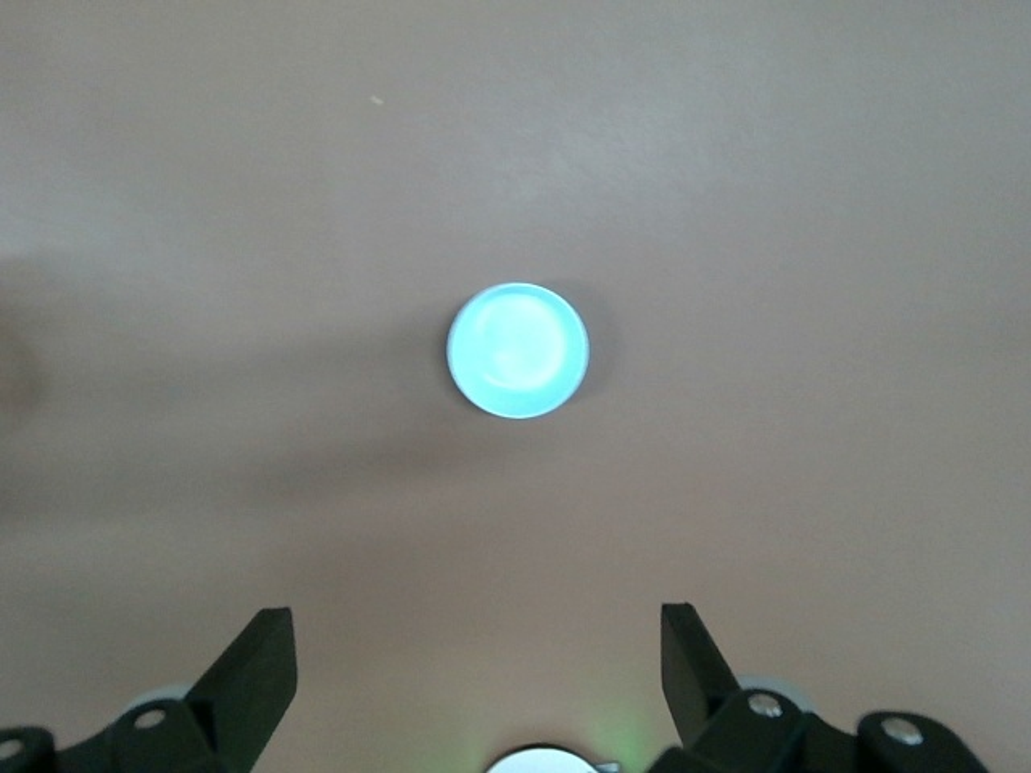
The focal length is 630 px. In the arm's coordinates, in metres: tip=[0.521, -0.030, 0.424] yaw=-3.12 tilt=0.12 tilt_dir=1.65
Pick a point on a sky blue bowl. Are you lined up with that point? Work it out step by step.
Sky blue bowl: pixel (517, 338)
Where the gripper would land: (499, 345)
Gap right in the picture ≈ 0.017 m
Gap up in the picture ≈ 0.007 m
Picture right, in the arm's axes = (cos(yaw), sin(yaw)) = (cos(-3.12), sin(-3.12)) = (-1.000, -0.022)
Picture up, in the arm's axes = (-sin(yaw), cos(yaw)) = (0.022, -1.000)
Move = gap right * picture right + gap up * picture up = 0.017 * (-1.000, -0.022) + 0.007 * (0.022, -1.000) = (-0.017, -0.007) m
Target = tip + move = (0.521, -0.030) + (-0.017, -0.007) = (0.504, -0.037) m
Length of the move = sqrt((-0.017)^2 + (-0.007)^2) = 0.018 m
Lined up (within 0.02 m)? 0.018 < 0.02, so yes
